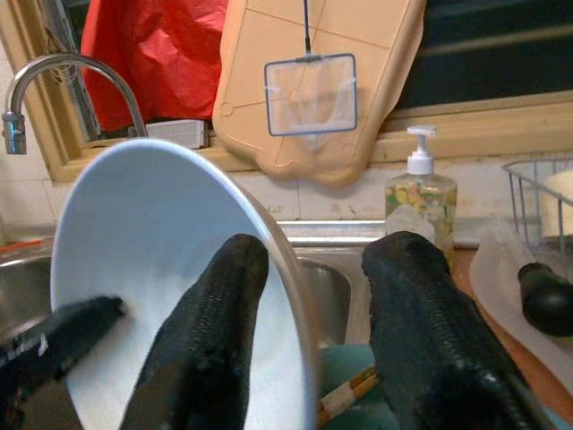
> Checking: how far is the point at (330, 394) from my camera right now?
9.4 inches.
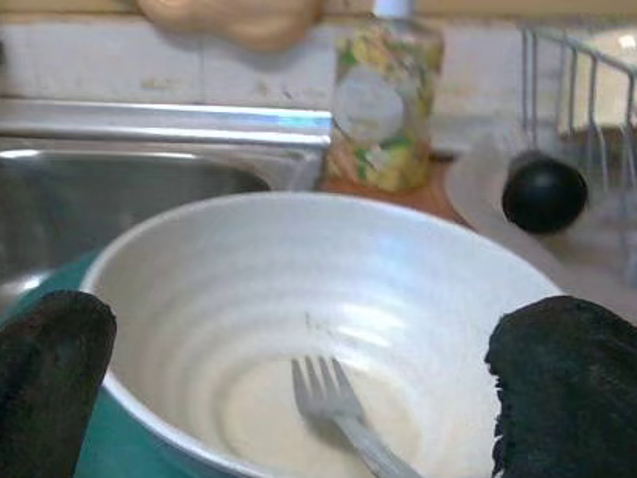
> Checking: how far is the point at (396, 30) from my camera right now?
18.5 inches.
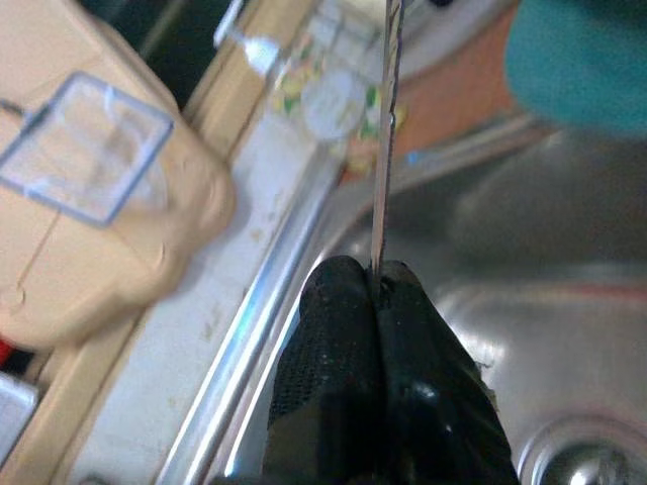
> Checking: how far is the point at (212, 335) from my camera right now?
17.4 inches.
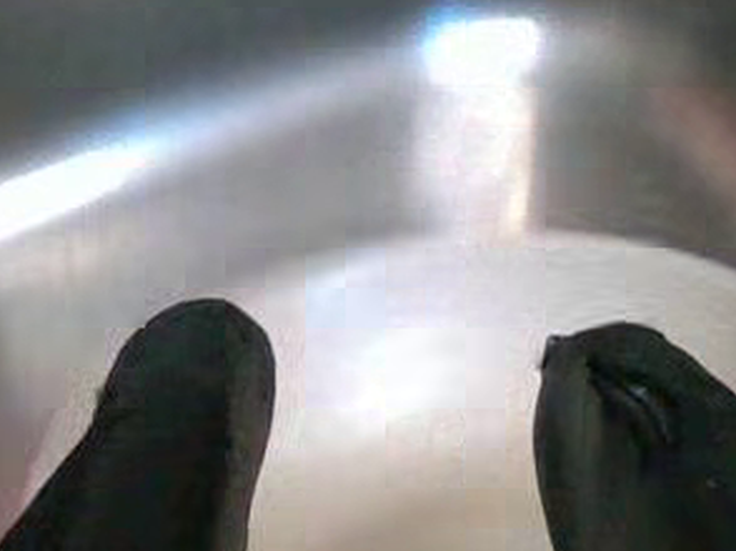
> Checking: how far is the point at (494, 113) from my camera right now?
13.3 inches.
